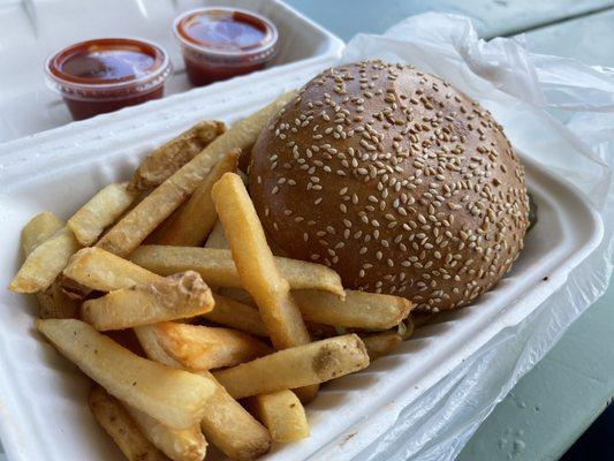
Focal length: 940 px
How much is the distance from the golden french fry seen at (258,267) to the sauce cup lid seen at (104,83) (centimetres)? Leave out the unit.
19.8
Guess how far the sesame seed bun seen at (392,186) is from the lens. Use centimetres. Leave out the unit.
35.3
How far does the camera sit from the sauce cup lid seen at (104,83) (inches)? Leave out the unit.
19.0
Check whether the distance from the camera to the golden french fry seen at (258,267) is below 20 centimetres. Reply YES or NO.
NO.
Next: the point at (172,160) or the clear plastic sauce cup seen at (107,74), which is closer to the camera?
point at (172,160)
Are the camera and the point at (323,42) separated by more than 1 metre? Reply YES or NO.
NO.
